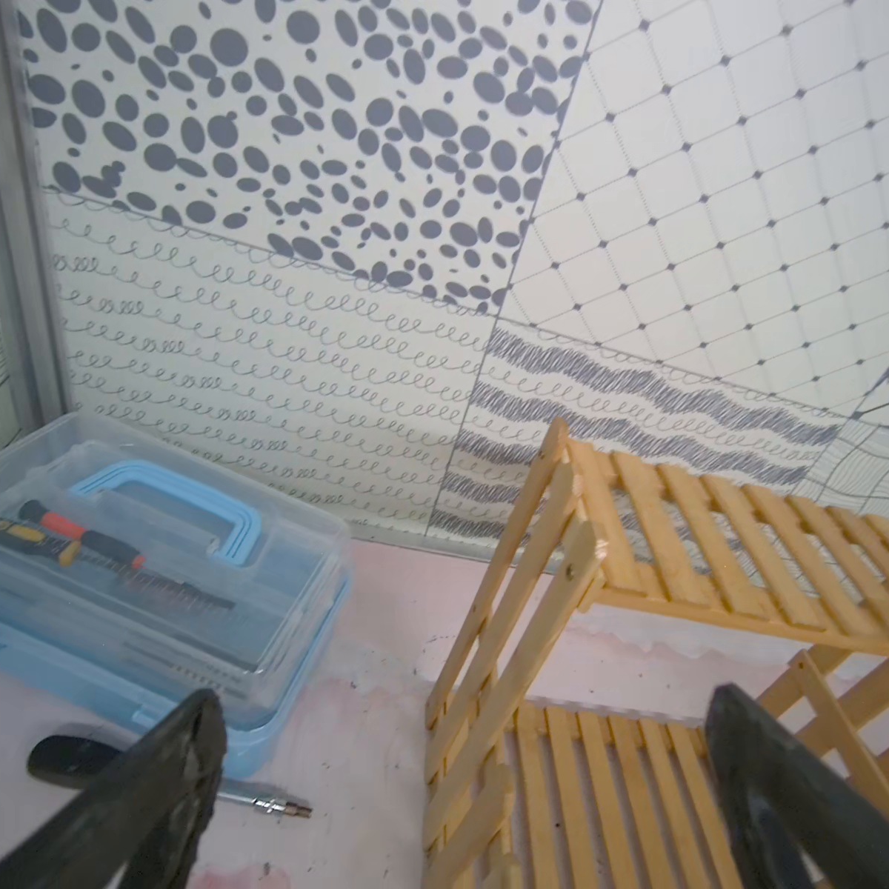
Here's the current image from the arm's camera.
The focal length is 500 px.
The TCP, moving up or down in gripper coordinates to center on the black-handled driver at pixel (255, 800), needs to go 275mm down.
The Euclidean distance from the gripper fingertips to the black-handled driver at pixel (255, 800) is 338mm.
